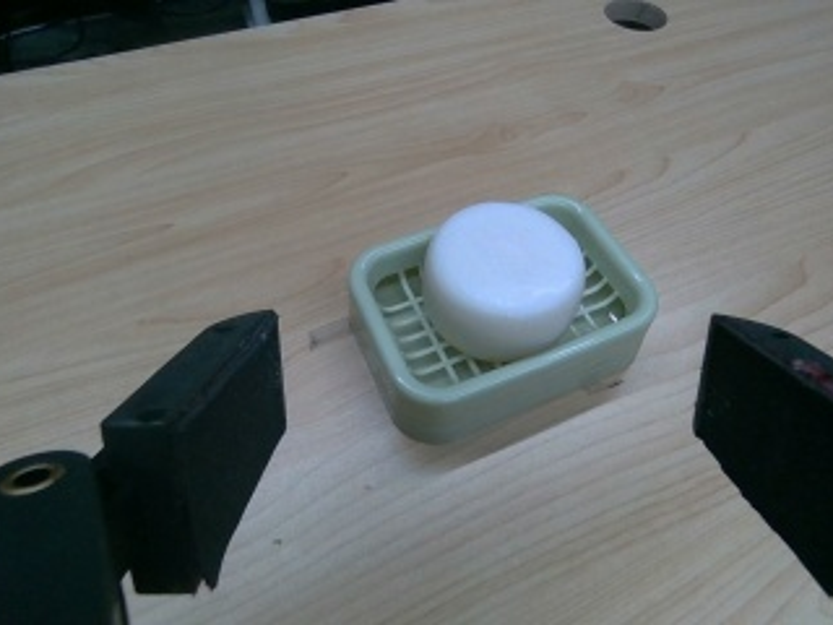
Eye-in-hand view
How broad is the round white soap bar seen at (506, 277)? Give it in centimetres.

6.4 centimetres

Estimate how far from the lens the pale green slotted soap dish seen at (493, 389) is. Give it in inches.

8.5 inches

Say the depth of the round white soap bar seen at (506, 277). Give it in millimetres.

220 millimetres

